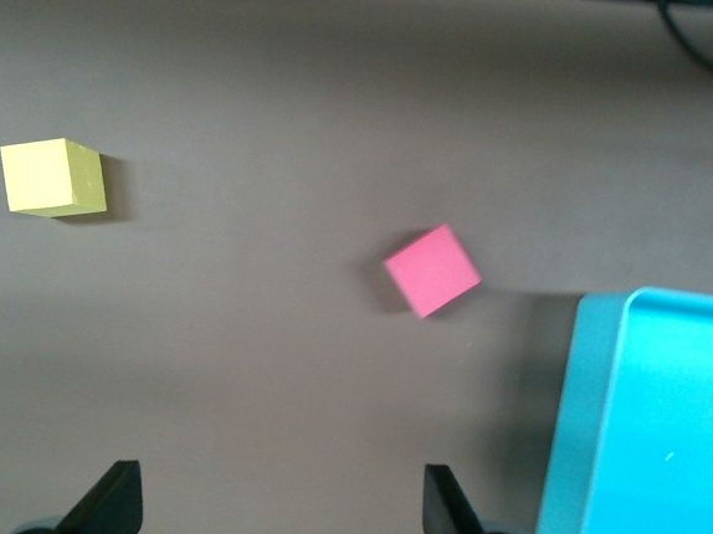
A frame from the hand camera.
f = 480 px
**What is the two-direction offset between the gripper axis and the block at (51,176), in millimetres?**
229 mm left; 139 mm up.

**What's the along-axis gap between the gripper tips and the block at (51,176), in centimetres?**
Around 29.0 cm.

